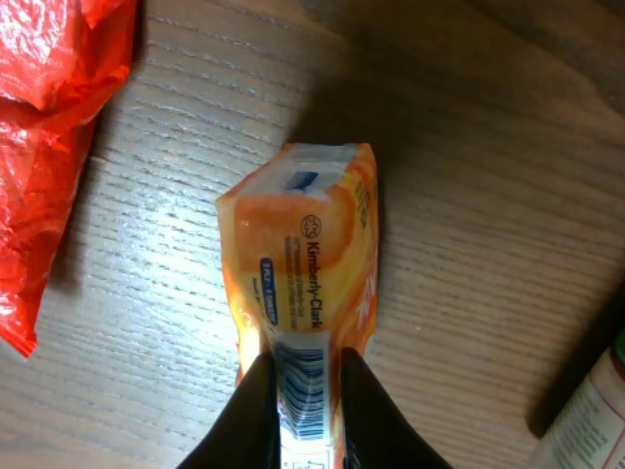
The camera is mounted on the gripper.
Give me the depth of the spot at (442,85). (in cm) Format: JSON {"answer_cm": 11.7}
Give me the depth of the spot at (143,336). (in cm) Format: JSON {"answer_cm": 14.9}
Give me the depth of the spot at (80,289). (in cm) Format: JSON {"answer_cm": 14.1}
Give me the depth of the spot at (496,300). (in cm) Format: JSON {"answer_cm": 14.3}
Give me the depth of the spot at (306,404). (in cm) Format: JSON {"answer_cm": 8.7}
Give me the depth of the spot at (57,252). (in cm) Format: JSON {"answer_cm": 13.5}
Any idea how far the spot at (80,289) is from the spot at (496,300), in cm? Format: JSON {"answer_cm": 14.1}
